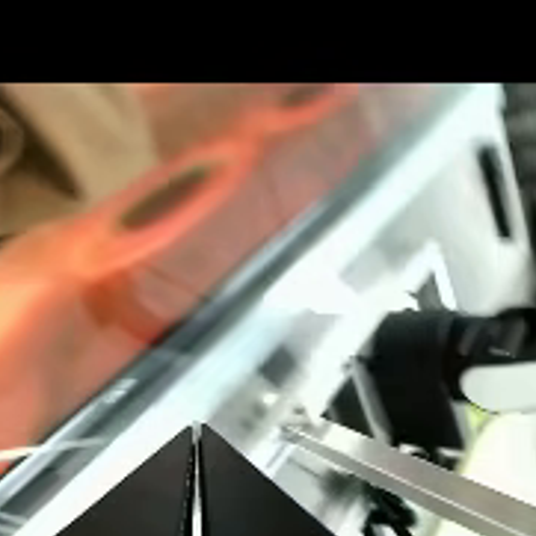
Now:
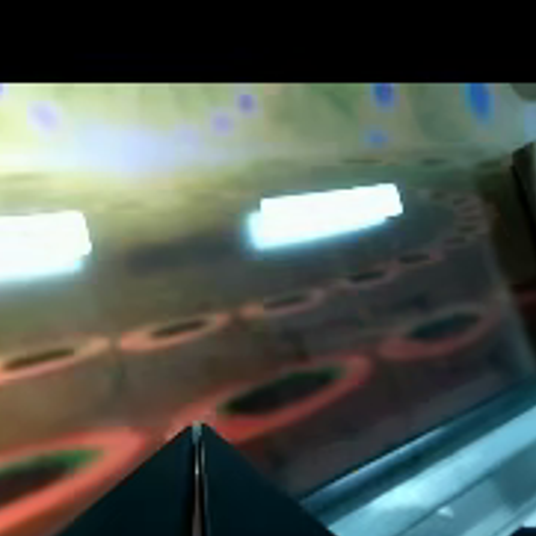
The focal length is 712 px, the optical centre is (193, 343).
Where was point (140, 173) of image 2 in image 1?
out of view
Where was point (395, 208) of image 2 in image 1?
out of view
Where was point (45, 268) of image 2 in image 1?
out of view
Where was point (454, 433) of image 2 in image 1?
[321, 228]
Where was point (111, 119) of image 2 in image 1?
out of view
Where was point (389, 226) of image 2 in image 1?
out of view
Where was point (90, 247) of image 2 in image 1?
out of view
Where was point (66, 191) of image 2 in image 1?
out of view
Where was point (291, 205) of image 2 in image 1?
out of view
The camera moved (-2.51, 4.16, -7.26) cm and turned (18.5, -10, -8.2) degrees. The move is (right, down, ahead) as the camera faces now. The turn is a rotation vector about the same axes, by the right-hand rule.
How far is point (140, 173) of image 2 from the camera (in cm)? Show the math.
Same point in image 1: out of view, so can't triangulate
Estimated depth ≈ 52.3 cm
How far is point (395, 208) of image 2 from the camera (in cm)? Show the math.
Same point in image 1: out of view, so can't triangulate
Estimated depth ≈ 71.0 cm
